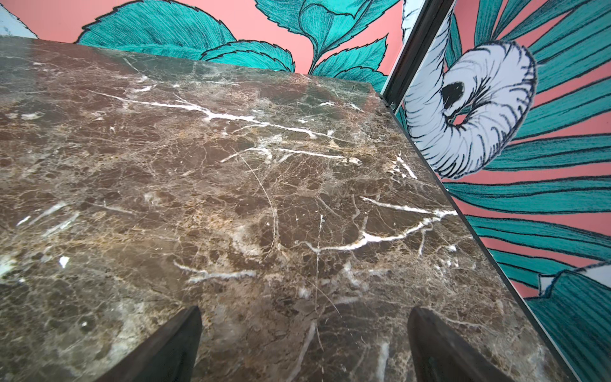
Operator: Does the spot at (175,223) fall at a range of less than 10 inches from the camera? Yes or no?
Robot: Yes
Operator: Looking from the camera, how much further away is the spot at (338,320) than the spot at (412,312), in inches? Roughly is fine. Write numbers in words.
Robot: Three inches
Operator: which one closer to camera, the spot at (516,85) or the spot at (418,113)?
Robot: The spot at (516,85)
